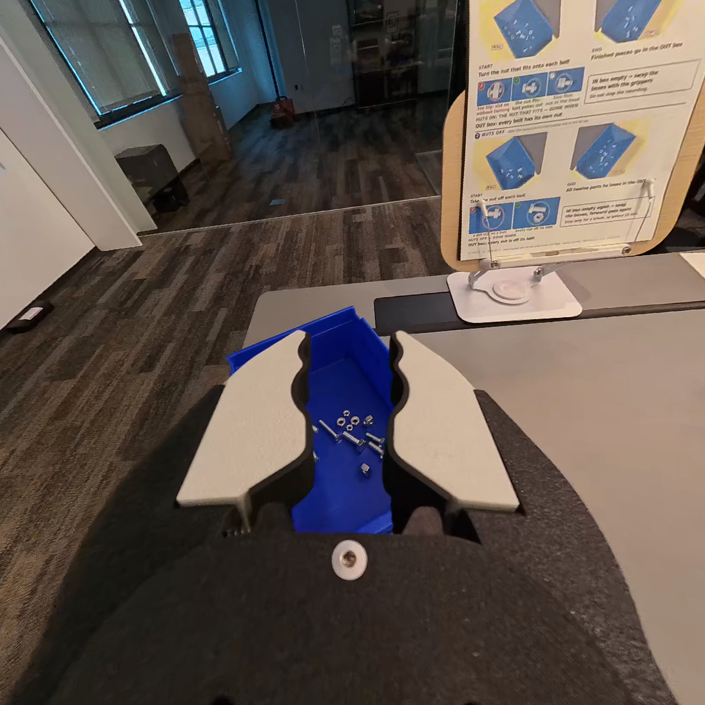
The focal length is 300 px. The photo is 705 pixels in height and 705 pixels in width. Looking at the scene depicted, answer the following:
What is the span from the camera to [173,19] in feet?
12.767

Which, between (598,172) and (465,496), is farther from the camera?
(598,172)

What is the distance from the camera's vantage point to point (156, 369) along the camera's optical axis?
63.23 inches

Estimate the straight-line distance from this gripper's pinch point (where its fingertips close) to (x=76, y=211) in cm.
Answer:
351.0

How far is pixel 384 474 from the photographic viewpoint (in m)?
0.079

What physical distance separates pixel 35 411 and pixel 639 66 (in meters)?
2.355

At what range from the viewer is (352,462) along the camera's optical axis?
0.412 meters

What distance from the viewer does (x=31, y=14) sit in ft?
7.942

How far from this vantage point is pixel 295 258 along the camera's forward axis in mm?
2237

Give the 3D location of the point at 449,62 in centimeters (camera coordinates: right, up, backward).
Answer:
(128.7, 386.1, -393.4)

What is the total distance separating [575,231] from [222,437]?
1.815ft

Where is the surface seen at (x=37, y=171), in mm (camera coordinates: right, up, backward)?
(-2415, 1388, -2266)

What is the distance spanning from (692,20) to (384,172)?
3.325 m

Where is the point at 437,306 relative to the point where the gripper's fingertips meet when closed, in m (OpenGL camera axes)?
(0.177, 0.087, -0.466)

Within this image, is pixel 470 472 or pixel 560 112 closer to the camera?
pixel 470 472

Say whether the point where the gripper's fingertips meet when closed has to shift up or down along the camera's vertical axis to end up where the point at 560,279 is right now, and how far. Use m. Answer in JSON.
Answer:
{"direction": "up", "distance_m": 0.144}

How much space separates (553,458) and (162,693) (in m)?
0.465

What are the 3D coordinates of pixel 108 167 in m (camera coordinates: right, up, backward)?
(-2.090, 1.584, -2.533)

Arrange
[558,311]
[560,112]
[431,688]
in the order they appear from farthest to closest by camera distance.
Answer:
[558,311] → [560,112] → [431,688]

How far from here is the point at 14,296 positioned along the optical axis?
6.769ft

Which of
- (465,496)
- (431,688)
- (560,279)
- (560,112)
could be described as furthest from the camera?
(560,279)

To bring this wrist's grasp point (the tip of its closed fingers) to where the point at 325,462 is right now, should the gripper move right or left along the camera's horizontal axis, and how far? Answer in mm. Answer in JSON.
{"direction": "left", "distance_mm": 37}

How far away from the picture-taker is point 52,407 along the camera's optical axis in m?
1.511

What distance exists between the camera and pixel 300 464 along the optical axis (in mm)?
70

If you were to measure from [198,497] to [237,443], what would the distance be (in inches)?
0.57

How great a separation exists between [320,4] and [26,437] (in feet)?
21.858

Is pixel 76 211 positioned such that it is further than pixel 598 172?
Yes
